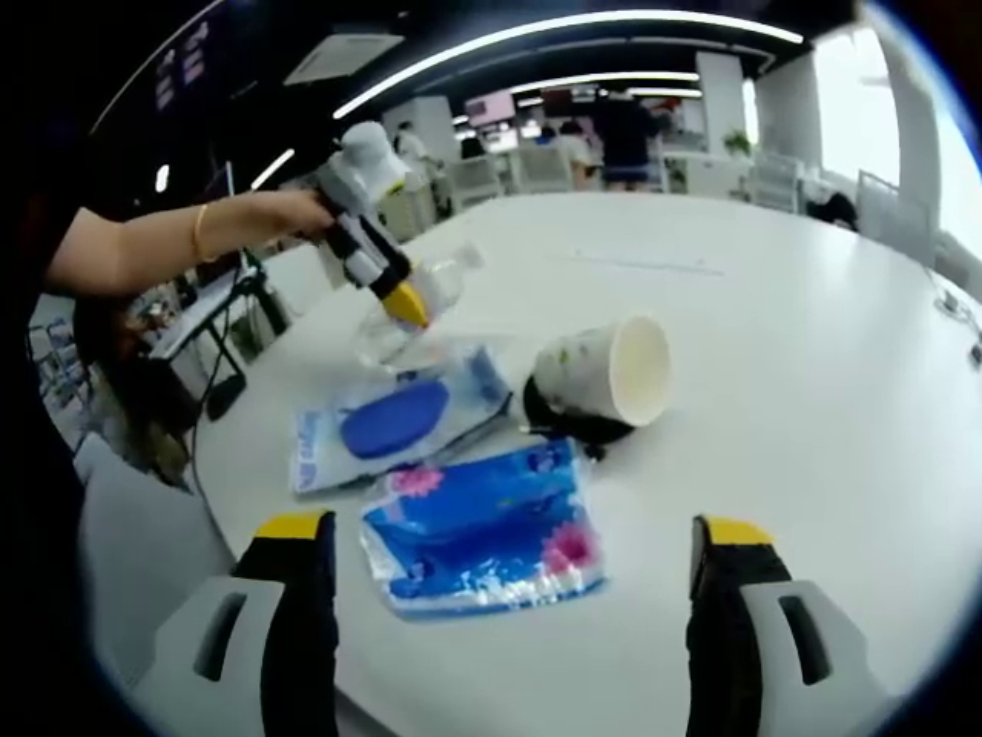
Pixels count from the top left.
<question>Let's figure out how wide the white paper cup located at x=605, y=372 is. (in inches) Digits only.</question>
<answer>2.1</answer>
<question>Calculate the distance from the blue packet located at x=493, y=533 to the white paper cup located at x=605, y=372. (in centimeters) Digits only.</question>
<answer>11.0</answer>
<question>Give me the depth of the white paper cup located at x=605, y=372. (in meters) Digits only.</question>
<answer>0.177</answer>
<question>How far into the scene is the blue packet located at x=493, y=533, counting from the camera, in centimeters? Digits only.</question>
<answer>16.7</answer>
